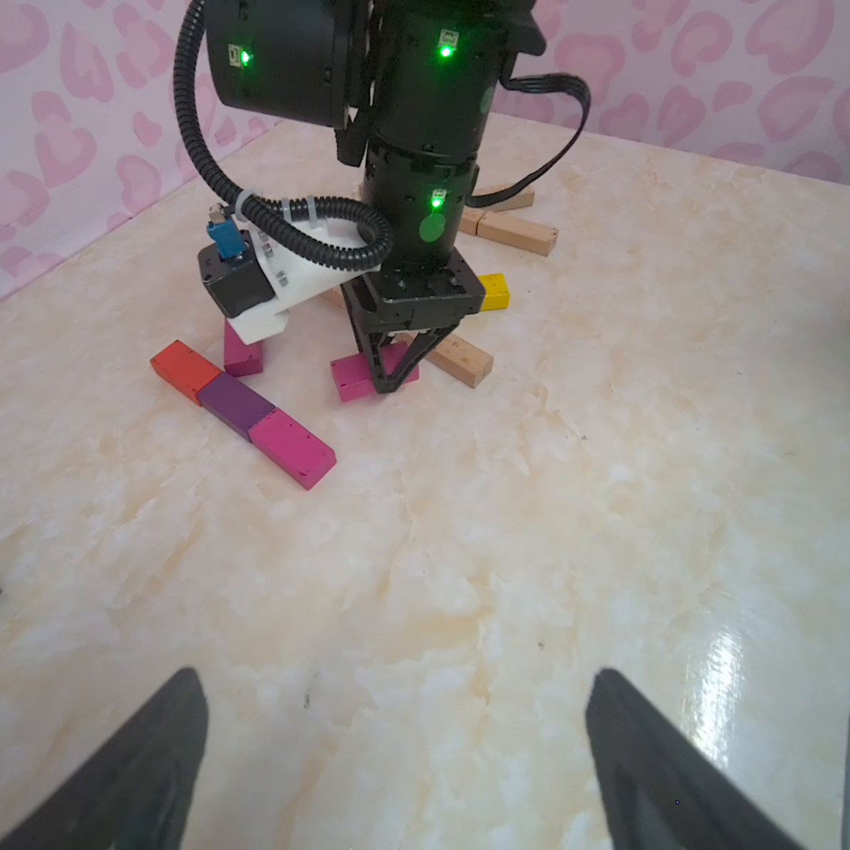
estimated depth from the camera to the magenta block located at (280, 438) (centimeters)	33.9
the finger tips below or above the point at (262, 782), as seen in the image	above
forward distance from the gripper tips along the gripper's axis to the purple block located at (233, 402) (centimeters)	26.6
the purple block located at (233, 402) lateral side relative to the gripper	left
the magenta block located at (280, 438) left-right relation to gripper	left
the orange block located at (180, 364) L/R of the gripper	left
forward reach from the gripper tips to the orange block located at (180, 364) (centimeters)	30.3
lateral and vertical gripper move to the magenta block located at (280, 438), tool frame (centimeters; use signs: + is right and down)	[-8.2, 7.5]
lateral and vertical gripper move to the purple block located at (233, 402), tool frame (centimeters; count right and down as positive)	[-12.2, 6.3]
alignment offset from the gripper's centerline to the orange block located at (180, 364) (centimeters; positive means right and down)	[-17.4, 4.8]
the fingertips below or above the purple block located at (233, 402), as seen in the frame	below
